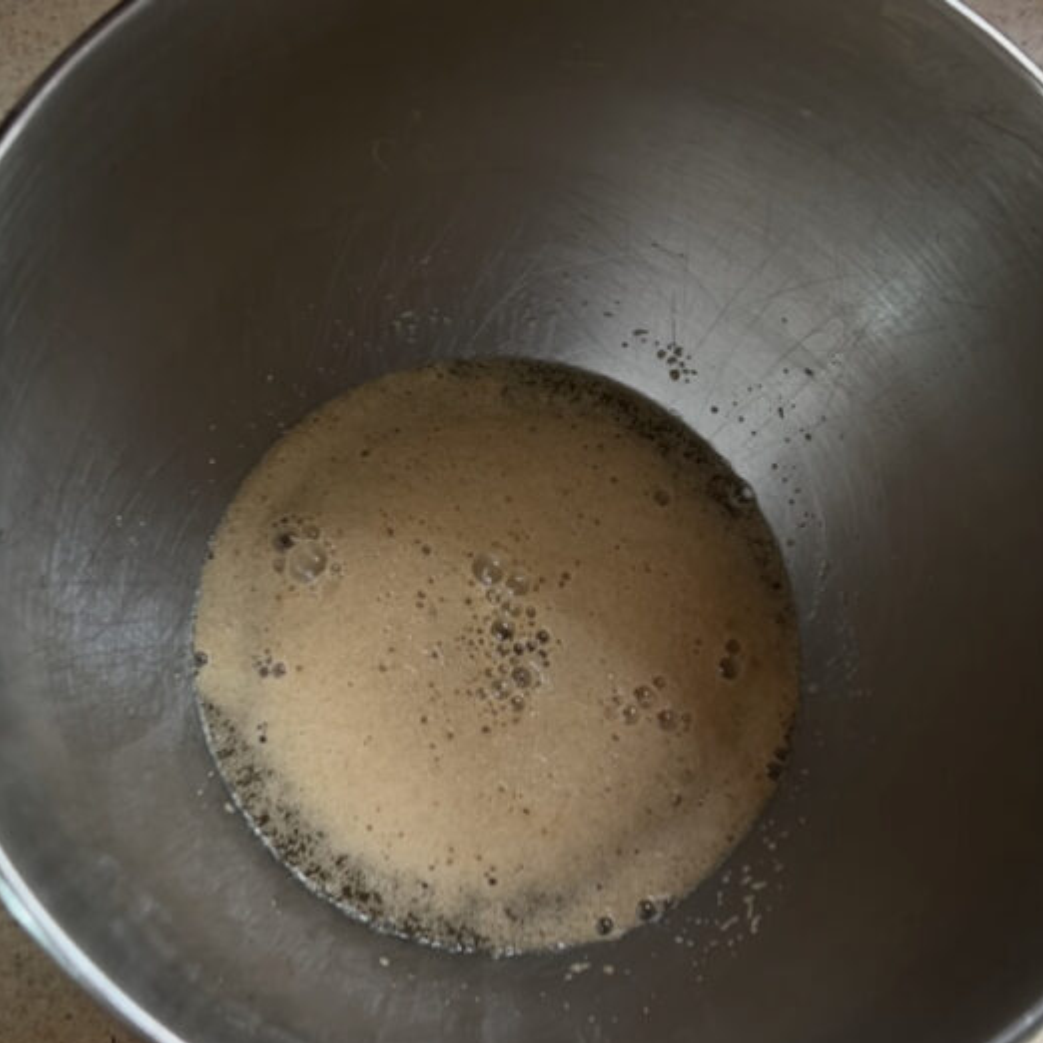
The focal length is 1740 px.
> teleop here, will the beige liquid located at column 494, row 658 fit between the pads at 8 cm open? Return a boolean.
False
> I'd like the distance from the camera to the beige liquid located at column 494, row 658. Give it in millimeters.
394
